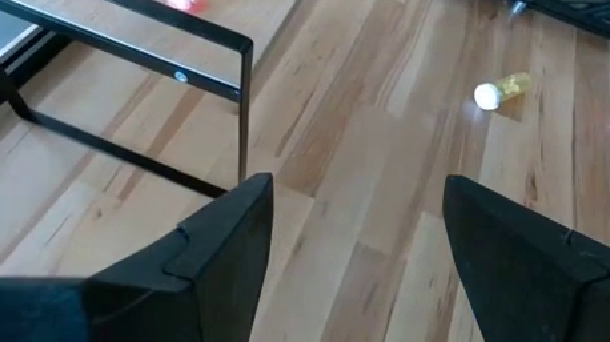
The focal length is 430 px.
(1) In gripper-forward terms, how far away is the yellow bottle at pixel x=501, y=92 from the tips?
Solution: Approx. 0.333 metres.
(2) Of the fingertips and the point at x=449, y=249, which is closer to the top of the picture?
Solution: The fingertips.
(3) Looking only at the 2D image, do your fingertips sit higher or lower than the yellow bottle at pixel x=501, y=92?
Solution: Lower.
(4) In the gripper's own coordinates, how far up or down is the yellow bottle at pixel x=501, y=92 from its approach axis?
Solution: Down: 0.069 metres.
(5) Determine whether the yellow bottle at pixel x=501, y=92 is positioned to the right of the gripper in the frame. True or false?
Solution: True.
